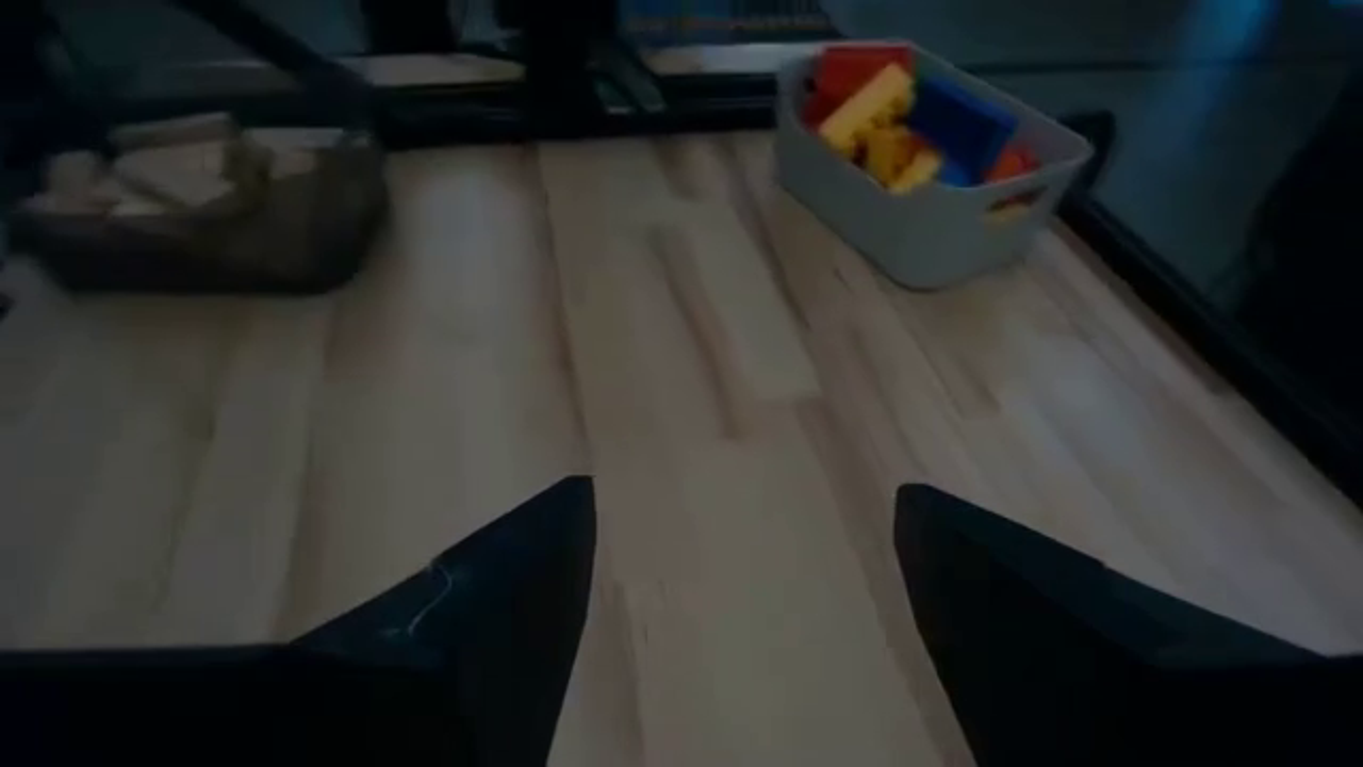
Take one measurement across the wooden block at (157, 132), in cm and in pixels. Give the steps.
Actual size ≈ 7.7 cm
Edge pixels: (111, 138), (234, 124)
Size in pixels = √((234 - 111)² + (138 - 124)²) = 124 px
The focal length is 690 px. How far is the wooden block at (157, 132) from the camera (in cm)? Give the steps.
Depth = focal length · actual size / size in pixels = 690 · 7.7 / 124 = 42.8 cm
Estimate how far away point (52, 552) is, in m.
0.297
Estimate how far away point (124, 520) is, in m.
0.310
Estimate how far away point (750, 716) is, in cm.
26.9
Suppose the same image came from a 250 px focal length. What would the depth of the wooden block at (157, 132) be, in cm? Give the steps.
Depth = focal length · actual size / size in pixels = 250 · 7.7 / 124 = 15.5 cm
